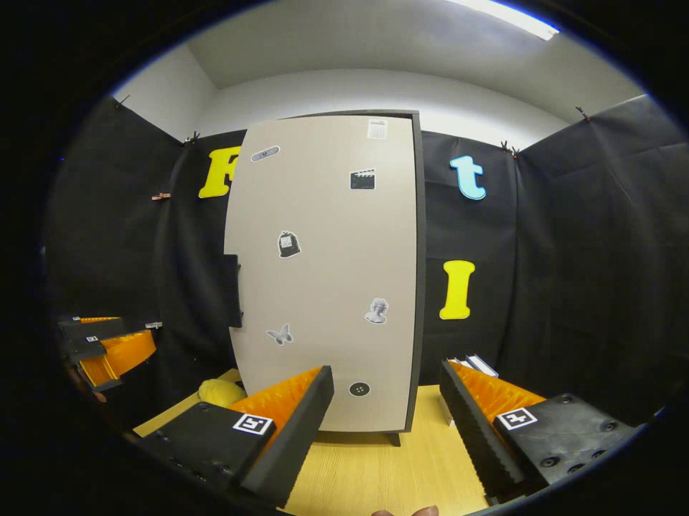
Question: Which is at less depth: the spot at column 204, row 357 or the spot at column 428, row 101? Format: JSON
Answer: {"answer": "spot at column 204, row 357"}

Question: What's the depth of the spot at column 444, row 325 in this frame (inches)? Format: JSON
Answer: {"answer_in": 45.2}

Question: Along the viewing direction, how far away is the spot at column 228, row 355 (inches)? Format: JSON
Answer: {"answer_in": 39.4}

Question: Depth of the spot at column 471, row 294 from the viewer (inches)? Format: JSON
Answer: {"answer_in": 42.7}

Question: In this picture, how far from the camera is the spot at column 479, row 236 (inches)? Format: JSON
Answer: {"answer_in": 40.4}

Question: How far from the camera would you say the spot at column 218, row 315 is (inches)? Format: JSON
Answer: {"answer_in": 39.9}

